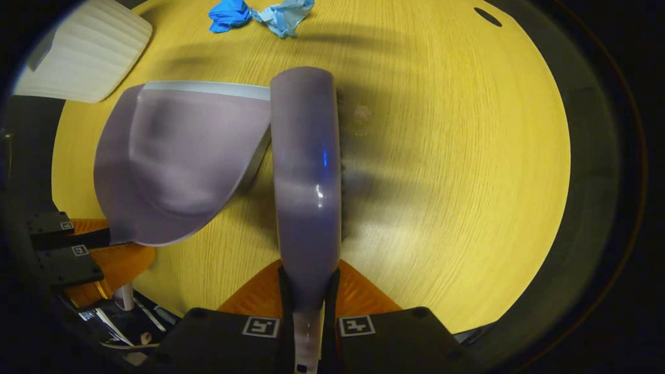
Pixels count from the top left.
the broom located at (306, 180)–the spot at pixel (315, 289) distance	0.071m
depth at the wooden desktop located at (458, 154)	0.144m
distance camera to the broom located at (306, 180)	0.097m
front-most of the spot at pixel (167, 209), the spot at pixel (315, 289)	The spot at pixel (315, 289)
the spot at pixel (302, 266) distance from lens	0.107m
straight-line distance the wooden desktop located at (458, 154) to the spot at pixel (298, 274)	0.146m
